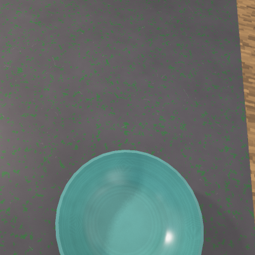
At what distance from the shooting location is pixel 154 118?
342 millimetres

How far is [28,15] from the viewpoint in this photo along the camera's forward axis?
39.9 centimetres

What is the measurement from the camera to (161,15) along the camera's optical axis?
1.514 ft

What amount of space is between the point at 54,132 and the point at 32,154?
4.1 cm

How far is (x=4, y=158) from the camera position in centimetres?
27.2

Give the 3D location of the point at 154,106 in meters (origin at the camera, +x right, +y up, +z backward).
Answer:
(0.039, 0.031, -0.353)

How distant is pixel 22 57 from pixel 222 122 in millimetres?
320

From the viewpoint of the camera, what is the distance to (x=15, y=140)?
0.286 metres

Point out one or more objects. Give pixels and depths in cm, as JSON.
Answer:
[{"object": "bowl", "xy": [127, 226], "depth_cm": 25.7}]

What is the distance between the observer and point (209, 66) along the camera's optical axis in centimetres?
41.6

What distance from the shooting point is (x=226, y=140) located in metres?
0.347

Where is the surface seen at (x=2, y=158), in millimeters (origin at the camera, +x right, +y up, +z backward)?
(-153, -38, -271)

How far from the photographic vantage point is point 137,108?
346 mm
